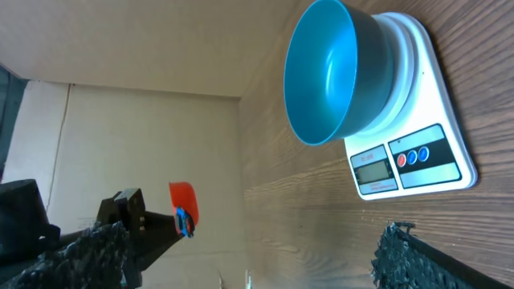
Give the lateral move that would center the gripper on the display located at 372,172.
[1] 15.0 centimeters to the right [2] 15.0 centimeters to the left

[1]

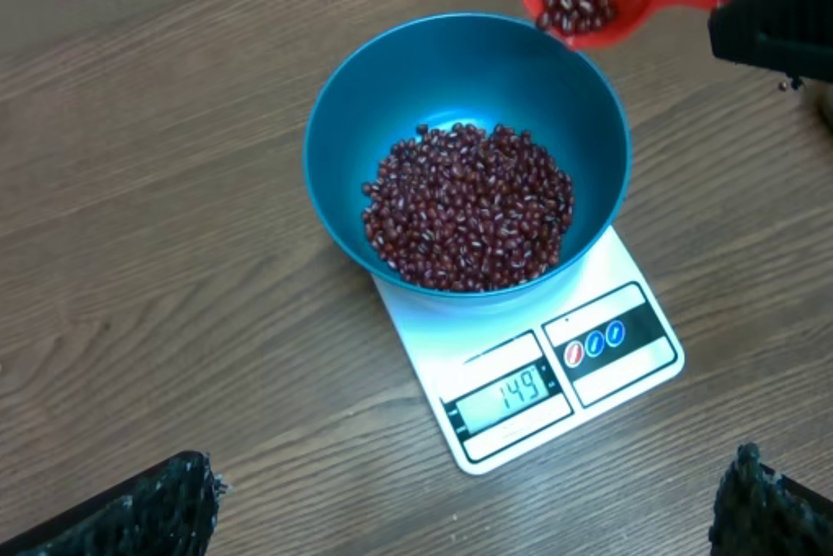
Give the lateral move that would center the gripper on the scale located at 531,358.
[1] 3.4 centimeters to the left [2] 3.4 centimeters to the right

[2]

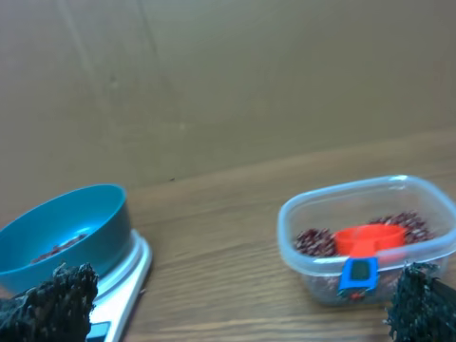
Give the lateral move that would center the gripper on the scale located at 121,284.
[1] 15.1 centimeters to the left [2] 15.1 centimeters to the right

[1]

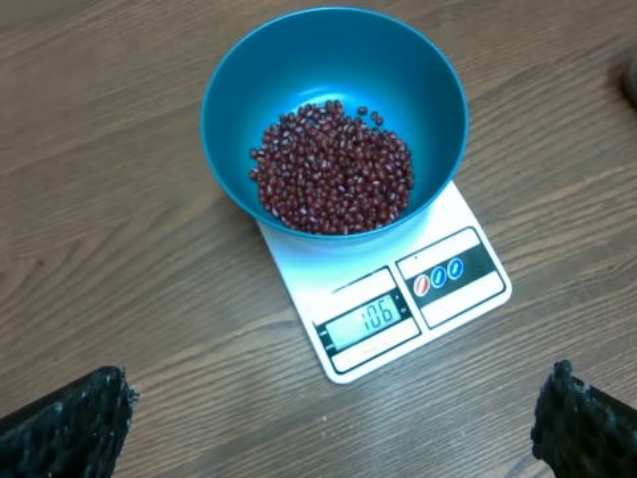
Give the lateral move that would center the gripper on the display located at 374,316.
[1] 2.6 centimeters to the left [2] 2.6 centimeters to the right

[2]

